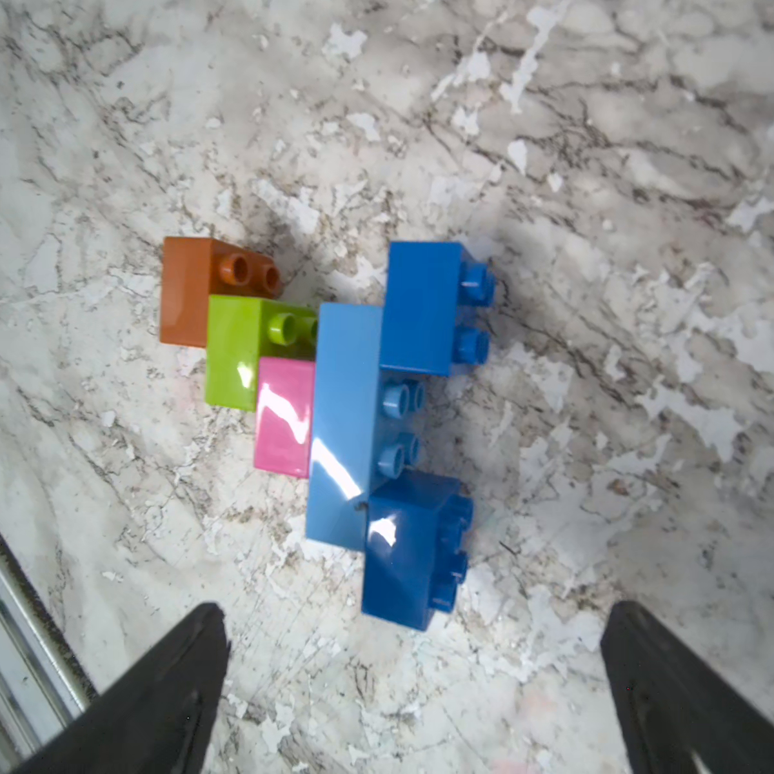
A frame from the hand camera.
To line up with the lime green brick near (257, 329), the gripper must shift left.
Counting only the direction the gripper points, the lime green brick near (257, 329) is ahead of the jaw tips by 5.7 cm.
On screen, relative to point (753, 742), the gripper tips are higher.
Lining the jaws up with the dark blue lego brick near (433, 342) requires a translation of 0.6 cm right and 4.8 cm up.
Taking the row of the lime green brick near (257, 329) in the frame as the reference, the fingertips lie below it.
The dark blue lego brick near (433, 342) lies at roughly 11.0 cm from the camera.
